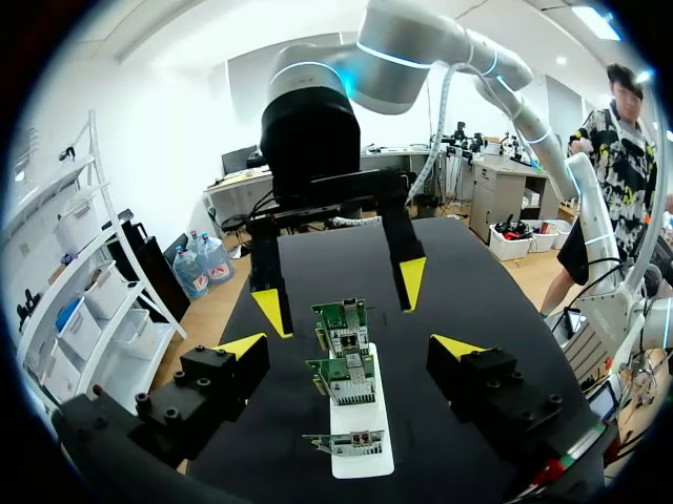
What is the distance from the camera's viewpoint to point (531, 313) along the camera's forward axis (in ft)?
1.116

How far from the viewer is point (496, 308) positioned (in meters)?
0.378

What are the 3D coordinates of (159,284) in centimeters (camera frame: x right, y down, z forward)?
(-147.3, 21.4, 126.8)

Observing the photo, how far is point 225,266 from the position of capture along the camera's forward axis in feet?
6.053

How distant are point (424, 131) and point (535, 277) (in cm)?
229.6

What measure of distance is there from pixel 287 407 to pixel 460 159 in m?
2.420

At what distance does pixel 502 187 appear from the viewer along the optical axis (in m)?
1.524

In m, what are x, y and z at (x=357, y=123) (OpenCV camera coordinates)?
(0.007, -0.086, 0.124)

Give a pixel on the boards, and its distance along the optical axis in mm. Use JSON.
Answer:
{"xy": [342, 370], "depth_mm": 205}

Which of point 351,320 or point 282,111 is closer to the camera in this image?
point 282,111

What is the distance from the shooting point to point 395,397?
0.911 ft

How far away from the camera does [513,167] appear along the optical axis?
160.4 centimetres

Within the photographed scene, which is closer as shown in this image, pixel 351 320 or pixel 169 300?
pixel 351 320

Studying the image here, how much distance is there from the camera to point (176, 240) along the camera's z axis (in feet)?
5.996

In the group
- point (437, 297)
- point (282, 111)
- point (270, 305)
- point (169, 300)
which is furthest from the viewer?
point (169, 300)

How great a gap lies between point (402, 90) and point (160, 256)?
191.4 cm

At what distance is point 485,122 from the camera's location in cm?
227.5

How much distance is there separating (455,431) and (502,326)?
0.745 feet
